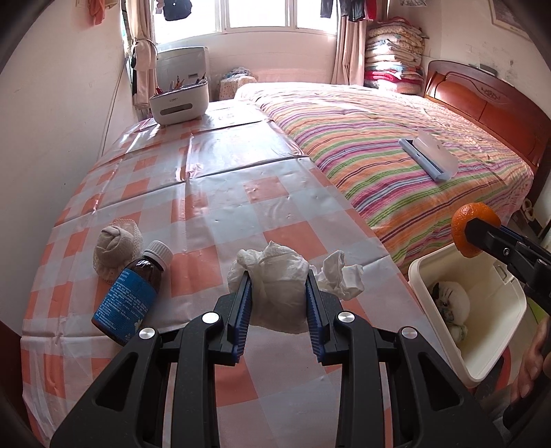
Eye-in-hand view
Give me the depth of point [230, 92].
1.820 m.
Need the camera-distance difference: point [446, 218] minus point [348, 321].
0.223 m.
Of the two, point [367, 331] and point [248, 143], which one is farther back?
Point [248, 143].
